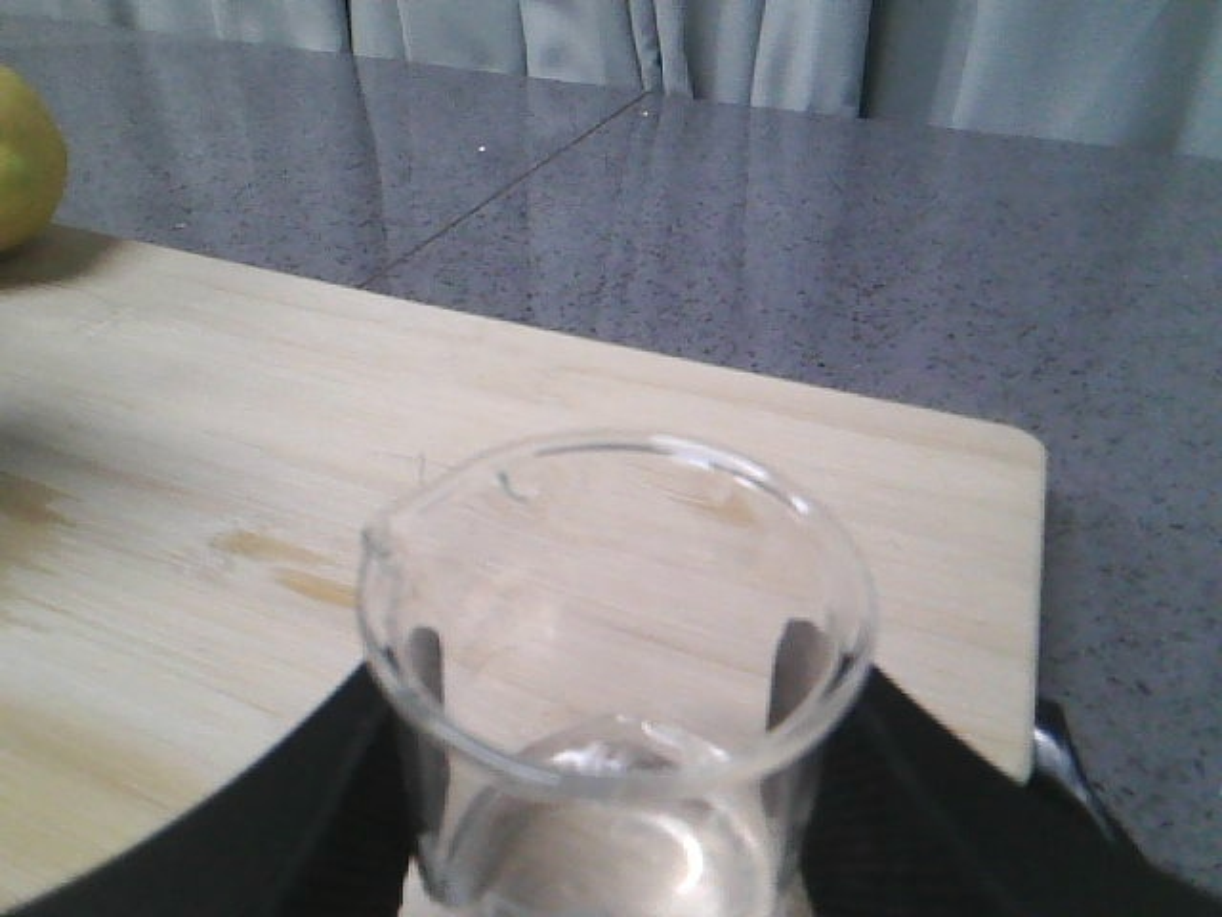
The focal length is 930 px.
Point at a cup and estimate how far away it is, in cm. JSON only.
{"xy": [617, 625], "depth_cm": 12.4}
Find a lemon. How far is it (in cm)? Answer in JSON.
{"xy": [31, 142], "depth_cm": 26.6}
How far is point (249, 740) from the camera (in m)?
0.145
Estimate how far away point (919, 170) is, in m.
0.434
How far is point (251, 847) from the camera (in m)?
0.069
